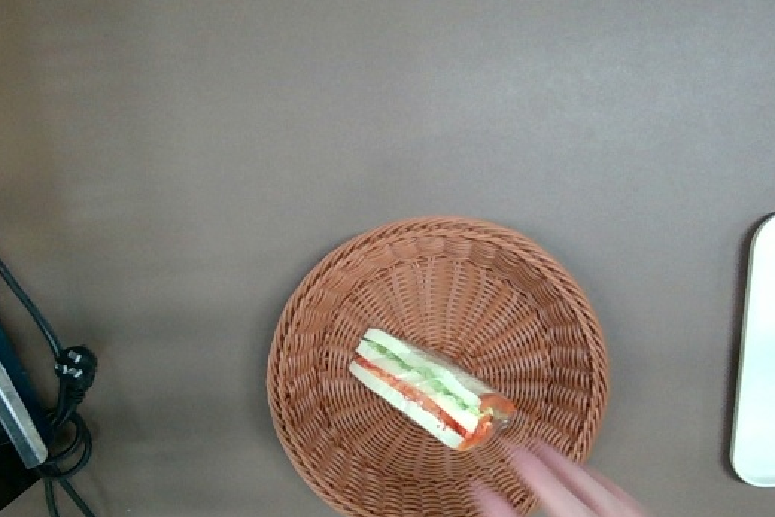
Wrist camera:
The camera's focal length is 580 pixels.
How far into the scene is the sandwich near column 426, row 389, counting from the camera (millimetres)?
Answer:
455 mm.
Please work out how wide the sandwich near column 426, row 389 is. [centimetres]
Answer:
5.2 cm, roughly.
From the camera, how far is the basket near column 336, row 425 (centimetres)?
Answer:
Maybe 55.7 cm.
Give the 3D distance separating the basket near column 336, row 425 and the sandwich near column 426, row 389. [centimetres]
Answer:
Somewhere around 13.4 cm.
